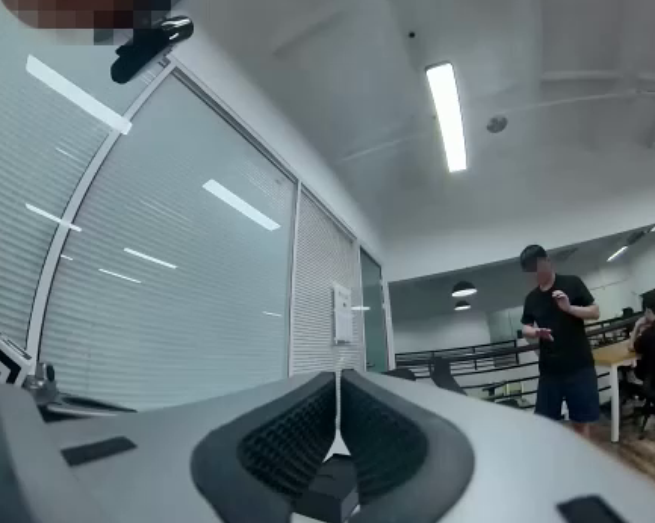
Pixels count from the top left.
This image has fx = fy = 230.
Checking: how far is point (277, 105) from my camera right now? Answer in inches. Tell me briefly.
Seen from the camera, point (277, 105) lies at a depth of 69.8 in.
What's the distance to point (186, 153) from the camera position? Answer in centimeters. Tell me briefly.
From the viewpoint of this photo, point (186, 153) is 93.1 cm away.
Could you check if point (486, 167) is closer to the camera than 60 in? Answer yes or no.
no
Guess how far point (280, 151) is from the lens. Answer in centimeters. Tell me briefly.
Point (280, 151) sits 164.8 cm from the camera.
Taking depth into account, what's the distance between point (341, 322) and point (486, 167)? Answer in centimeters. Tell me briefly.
Between point (341, 322) and point (486, 167), the distance is 325.8 cm.
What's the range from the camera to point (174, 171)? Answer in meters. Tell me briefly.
From where the picture was taken, point (174, 171) is about 0.868 m away.
